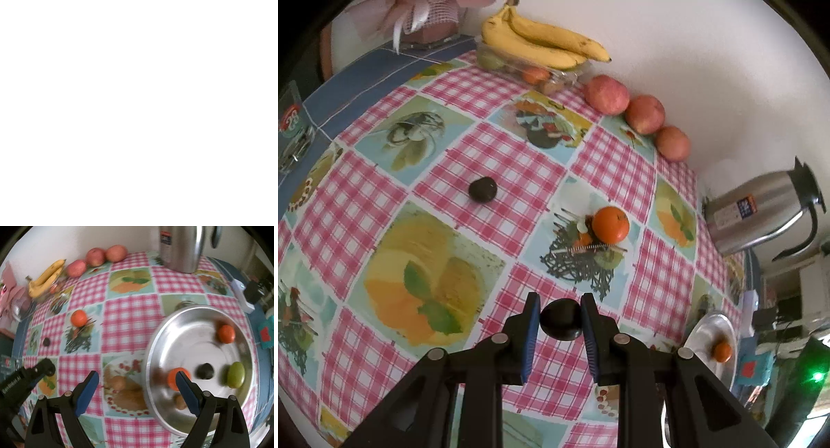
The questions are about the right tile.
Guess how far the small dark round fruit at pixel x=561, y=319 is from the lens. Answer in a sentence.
Relative to the camera, the small dark round fruit at pixel x=561, y=319 sits at a depth of 10.9 cm.
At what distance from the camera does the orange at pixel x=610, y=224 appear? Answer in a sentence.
The distance between the lens and the orange at pixel x=610, y=224 is 20.6 cm.
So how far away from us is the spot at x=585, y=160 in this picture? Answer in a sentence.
Judging by eye, the spot at x=585, y=160 is 25.7 cm from the camera.
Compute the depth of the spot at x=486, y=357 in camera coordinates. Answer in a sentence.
The camera's distance to the spot at x=486, y=357 comes out to 6.3 cm.
